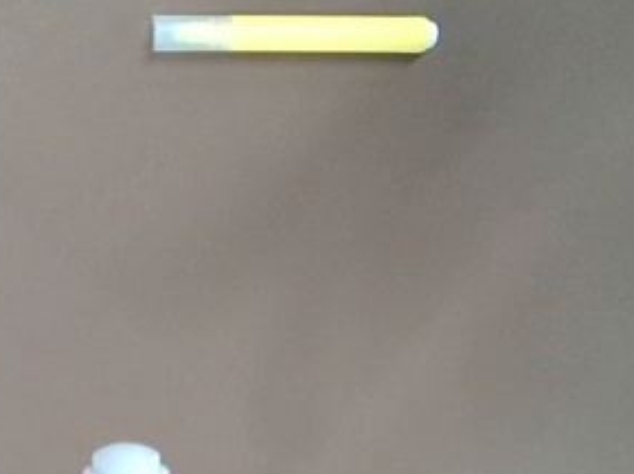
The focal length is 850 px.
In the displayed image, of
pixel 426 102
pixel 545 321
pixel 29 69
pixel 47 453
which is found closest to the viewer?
pixel 29 69

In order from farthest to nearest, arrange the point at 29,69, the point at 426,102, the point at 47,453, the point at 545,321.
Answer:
the point at 545,321 → the point at 426,102 → the point at 47,453 → the point at 29,69

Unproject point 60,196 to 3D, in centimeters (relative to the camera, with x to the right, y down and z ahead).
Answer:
(-11.8, -1.9, 38.2)

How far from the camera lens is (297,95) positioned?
409mm

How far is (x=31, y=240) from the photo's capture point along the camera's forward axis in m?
0.38

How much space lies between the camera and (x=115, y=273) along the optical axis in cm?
39.4

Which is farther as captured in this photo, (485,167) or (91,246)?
(485,167)

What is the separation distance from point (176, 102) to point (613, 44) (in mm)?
219

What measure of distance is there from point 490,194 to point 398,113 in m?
0.07

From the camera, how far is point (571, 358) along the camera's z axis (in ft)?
1.56

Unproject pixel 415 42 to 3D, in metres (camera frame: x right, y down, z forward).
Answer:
(0.043, -0.089, 0.413)

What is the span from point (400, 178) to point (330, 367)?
10.0cm

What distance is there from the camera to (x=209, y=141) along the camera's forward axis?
15.71 inches

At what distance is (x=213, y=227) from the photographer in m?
0.41

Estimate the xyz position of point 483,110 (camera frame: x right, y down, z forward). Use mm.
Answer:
(79, -60, 438)

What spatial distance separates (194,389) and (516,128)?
205 mm

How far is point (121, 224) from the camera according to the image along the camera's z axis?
39.2 cm

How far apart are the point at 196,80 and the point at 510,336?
21.1 cm

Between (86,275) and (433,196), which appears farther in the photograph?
(433,196)

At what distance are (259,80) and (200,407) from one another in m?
0.16

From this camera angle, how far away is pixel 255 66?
0.40 meters

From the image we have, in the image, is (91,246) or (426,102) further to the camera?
(426,102)

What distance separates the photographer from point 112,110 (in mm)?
383
